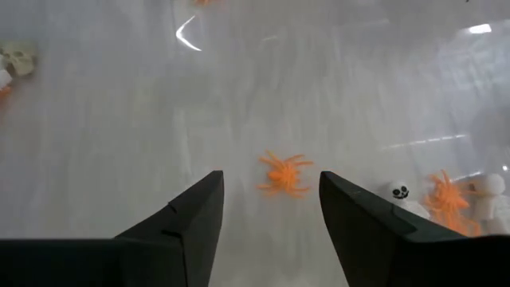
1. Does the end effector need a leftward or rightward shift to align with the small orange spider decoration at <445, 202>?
right
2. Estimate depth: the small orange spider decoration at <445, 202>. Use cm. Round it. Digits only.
15
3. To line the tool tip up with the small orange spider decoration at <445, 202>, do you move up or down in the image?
down
